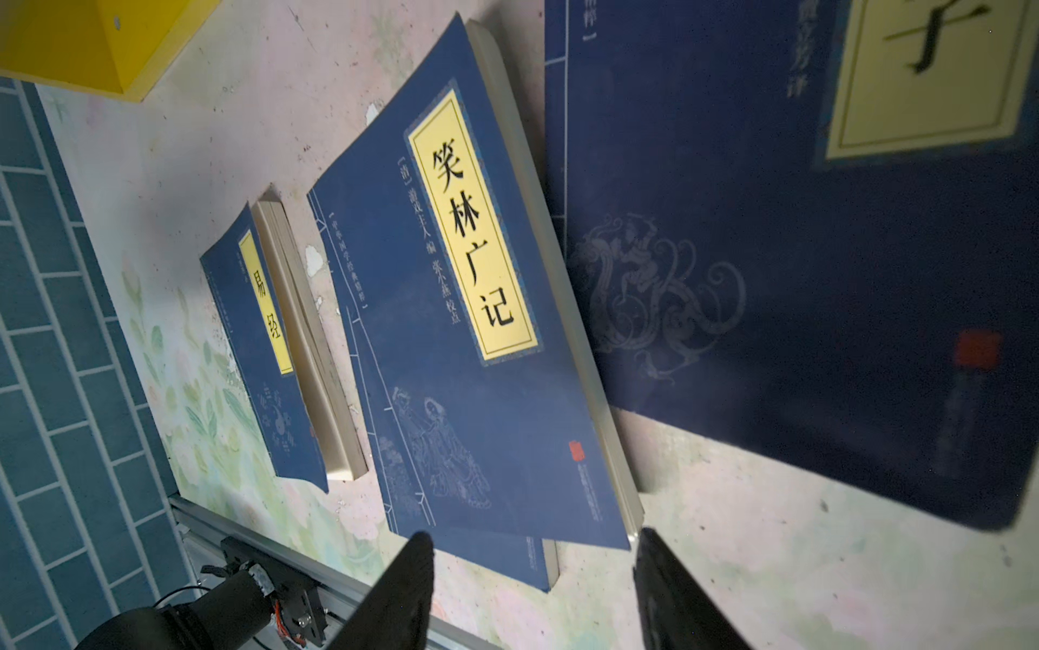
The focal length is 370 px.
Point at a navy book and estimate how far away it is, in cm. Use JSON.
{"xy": [492, 434], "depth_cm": 16.5}
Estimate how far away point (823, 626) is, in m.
0.133
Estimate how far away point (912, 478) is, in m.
0.099
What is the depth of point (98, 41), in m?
0.289
